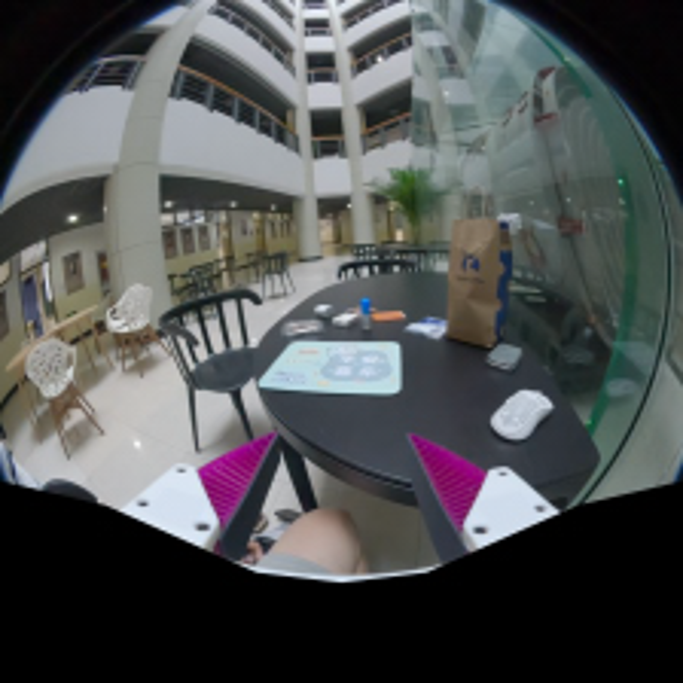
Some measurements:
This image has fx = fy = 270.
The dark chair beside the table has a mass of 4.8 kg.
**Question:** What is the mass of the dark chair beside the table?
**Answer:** The dark chair has a mass of 4.8 kg.

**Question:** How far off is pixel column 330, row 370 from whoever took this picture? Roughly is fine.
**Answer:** 51 centimetres

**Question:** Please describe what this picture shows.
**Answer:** A wide-angle view shows two gripper jaws with magenta ridged pads in front of a dark table holding a paper bag, a computer mouse, a light-coloured mat and several small items, inside a multi-storey atrium with chairs and a glass wall.

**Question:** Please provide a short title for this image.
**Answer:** Gripper Before an Atrium Table

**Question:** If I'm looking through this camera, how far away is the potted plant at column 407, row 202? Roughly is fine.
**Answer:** 451 centimetres

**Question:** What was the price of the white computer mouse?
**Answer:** The price of the mouse cannot be determined from the photo.

